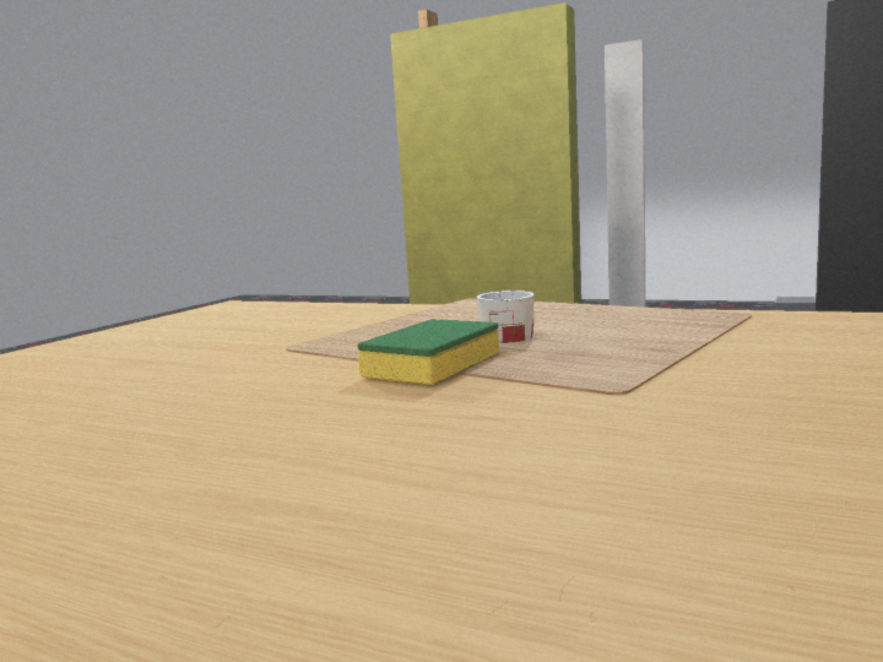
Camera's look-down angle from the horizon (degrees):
11
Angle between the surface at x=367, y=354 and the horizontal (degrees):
88
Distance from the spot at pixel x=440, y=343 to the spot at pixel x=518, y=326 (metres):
0.13
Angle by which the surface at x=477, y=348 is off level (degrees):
90
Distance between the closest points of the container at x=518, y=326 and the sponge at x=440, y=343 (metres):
0.03
